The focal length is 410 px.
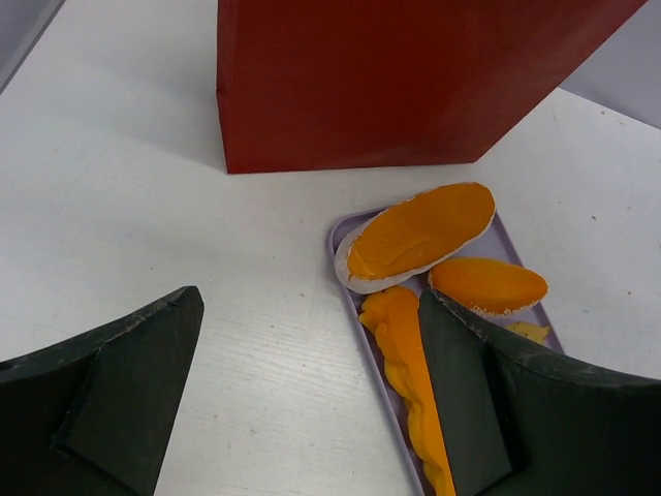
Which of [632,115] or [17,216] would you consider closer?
[17,216]

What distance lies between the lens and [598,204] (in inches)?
21.97

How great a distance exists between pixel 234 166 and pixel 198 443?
263 mm

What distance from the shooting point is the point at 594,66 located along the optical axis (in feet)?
1.96

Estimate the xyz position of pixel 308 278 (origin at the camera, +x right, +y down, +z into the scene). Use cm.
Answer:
(-1.5, 2.7, 41.5)

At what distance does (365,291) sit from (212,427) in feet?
0.60

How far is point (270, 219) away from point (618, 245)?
46.8cm

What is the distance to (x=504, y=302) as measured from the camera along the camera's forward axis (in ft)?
1.30

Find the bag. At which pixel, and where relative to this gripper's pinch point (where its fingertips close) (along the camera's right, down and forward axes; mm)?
[413,83], offset (84, -163, 200)

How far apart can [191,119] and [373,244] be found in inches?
9.58

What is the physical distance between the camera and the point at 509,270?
0.41m

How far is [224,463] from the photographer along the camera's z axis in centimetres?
34.0

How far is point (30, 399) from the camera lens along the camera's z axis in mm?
64

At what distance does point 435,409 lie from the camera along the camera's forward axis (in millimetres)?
363

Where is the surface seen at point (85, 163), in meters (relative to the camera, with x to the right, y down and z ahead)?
(-0.235, -0.087, 0.397)

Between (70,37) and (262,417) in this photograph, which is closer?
(262,417)

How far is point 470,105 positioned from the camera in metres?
0.40

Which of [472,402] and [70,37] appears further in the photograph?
[70,37]
